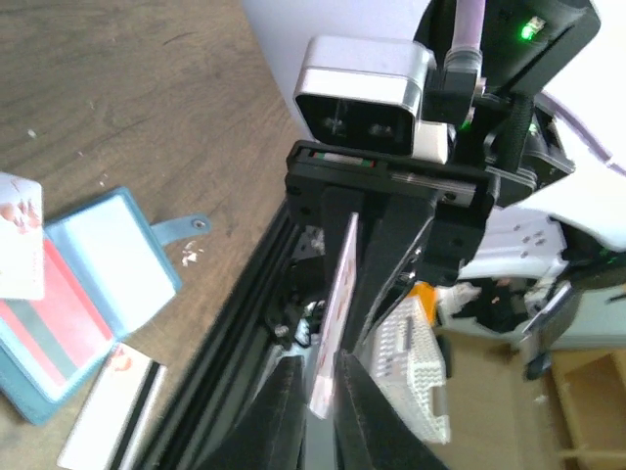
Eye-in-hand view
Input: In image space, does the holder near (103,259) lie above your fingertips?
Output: Yes.
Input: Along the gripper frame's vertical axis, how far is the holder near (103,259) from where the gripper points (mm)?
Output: Move the gripper 63 millimeters down.
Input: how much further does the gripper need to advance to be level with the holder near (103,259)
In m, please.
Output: Estimated 0.179 meters.
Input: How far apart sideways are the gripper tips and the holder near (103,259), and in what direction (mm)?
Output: 160 millimeters left.
